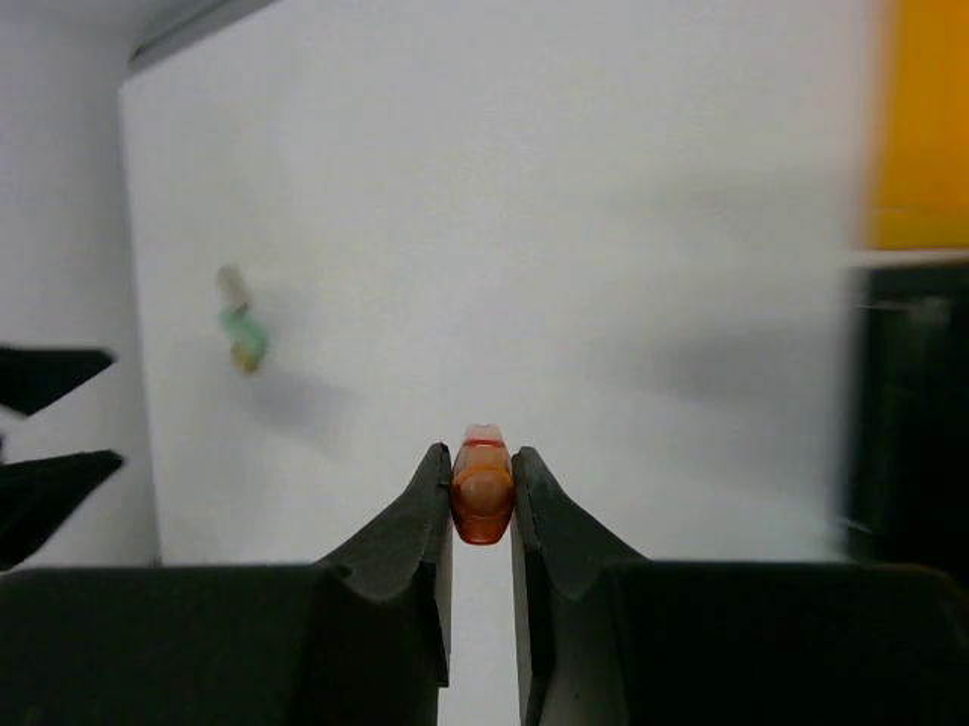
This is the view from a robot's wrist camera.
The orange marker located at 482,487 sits 0.11 metres from the camera.
